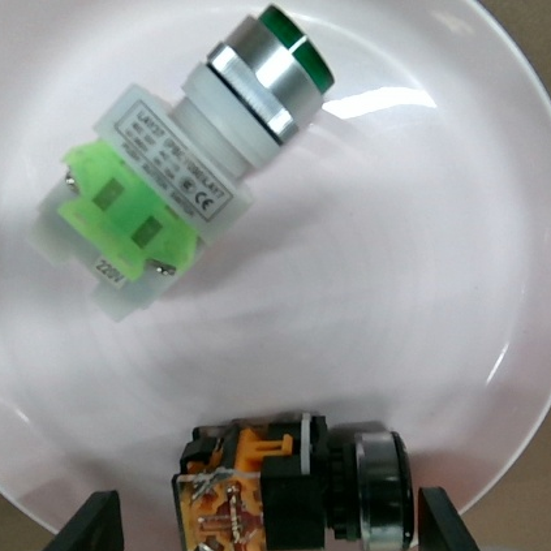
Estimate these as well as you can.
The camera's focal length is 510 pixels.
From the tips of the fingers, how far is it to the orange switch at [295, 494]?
2.7 centimetres.

